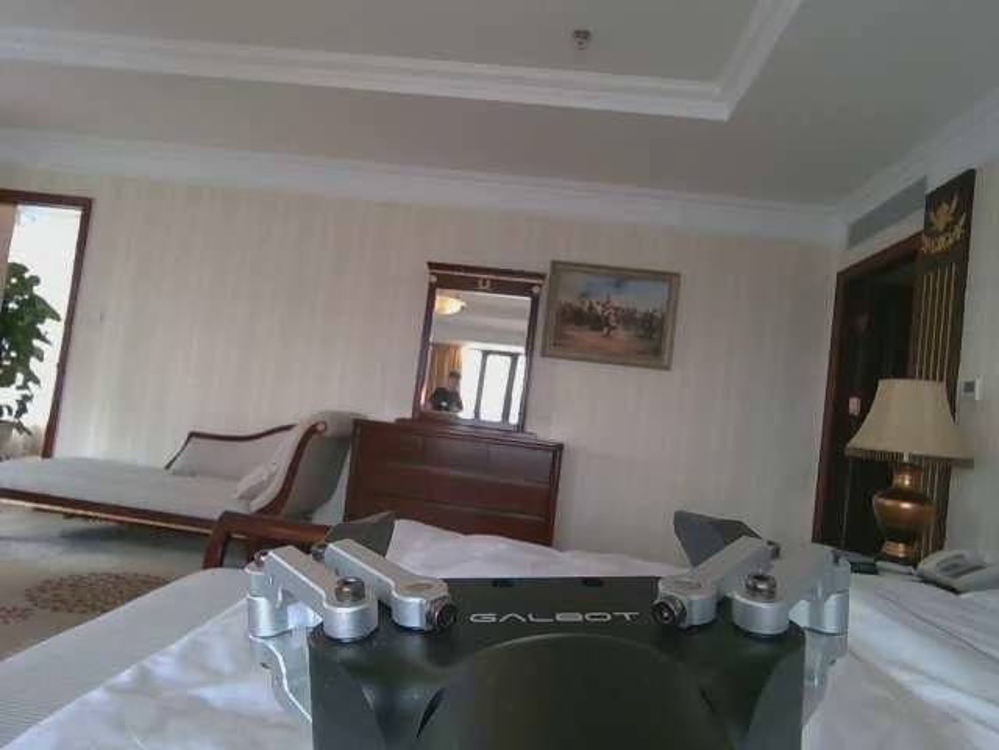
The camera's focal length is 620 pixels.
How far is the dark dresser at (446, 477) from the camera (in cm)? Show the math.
True span ≈ 110.5 cm
Edges: (351, 465), (556, 491)
Span in pixels = √((556 - 351)² + (491 - 465)²) = 207 px
Distance = focal length · true span / span in pixels = 620 · 110.5 / 207 = 331.0 cm
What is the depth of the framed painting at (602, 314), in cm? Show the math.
True span ≈ 77.2 cm
Edges: (547, 309), (674, 321)
Span in pixels = √((674 - 547)² + (321 - 309)²) = 128 px
Distance = focal length · true span / span in pixels = 620 · 77.2 / 128 = 373.9 cm
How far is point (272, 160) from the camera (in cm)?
389.8
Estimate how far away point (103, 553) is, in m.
3.127
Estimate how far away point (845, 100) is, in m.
2.580
